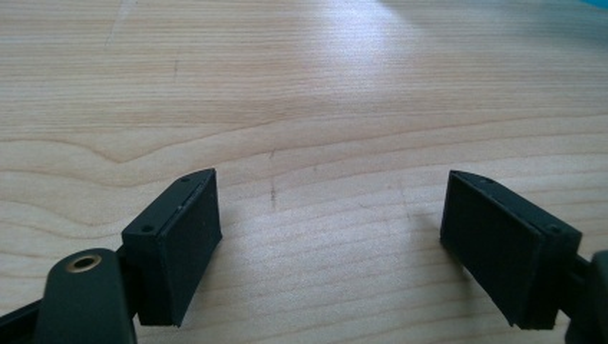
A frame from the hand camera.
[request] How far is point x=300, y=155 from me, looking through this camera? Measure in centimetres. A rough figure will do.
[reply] 12 centimetres
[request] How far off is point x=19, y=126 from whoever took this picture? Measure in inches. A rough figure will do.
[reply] 5 inches
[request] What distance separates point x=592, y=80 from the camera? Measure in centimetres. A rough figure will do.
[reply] 14 centimetres
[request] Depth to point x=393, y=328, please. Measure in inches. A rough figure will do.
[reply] 4 inches
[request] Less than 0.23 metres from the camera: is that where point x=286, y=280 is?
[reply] yep
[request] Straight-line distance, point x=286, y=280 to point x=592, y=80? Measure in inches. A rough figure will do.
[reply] 6 inches
